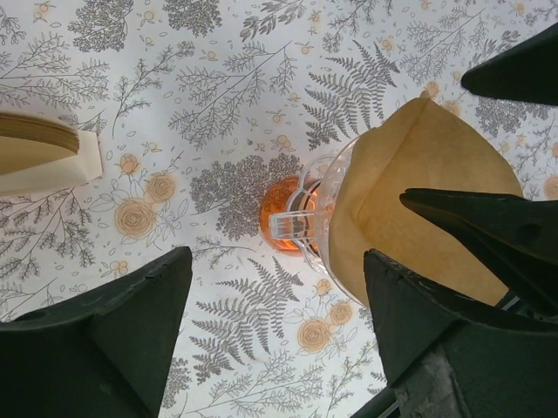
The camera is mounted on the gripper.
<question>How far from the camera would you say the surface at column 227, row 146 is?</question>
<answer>approx. 37.0 cm</answer>
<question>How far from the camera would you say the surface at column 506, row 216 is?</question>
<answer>approx. 10.9 cm</answer>
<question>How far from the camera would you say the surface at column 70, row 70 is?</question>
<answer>approx. 33.1 cm</answer>
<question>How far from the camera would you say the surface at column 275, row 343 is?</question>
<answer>approx. 38.4 cm</answer>
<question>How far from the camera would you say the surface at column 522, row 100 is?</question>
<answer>approx. 16.6 cm</answer>
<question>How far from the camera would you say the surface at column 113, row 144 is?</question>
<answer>approx. 34.1 cm</answer>
